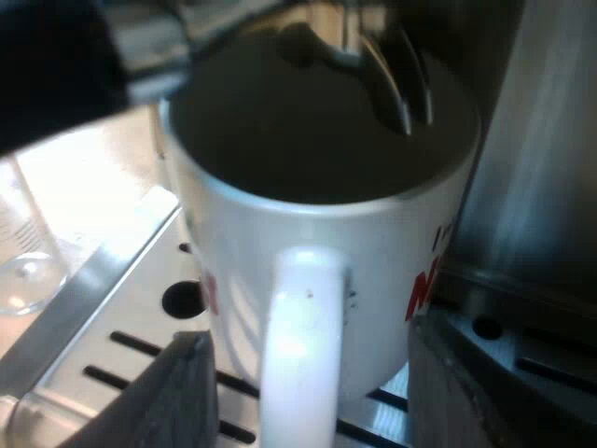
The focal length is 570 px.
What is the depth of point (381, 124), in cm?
13.6
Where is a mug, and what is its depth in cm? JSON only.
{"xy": [320, 212], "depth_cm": 12.5}
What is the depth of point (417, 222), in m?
0.137
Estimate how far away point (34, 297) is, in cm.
28.2
